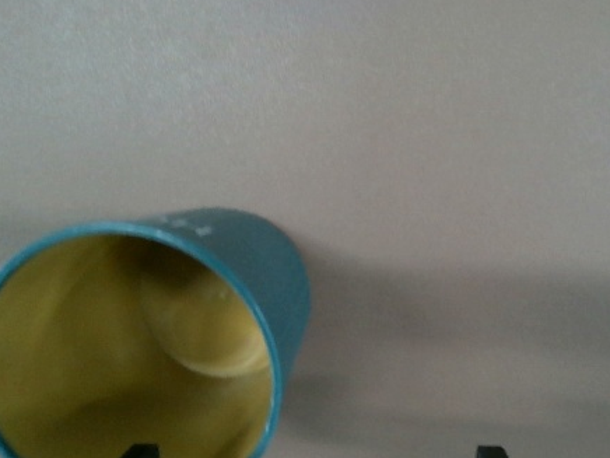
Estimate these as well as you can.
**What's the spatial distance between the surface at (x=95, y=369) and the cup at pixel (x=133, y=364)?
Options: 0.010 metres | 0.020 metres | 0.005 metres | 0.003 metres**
0.020 metres

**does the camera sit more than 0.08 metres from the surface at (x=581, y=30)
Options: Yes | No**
Yes

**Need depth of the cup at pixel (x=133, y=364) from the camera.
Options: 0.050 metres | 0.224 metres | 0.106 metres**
0.224 metres

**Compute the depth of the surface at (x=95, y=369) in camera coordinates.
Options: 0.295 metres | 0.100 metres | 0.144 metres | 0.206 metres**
0.206 metres

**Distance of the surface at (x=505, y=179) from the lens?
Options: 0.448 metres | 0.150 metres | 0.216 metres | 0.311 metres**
0.216 metres

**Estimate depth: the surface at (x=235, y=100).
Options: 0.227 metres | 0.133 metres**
0.227 metres

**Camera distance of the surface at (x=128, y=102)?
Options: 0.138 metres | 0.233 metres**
0.233 metres

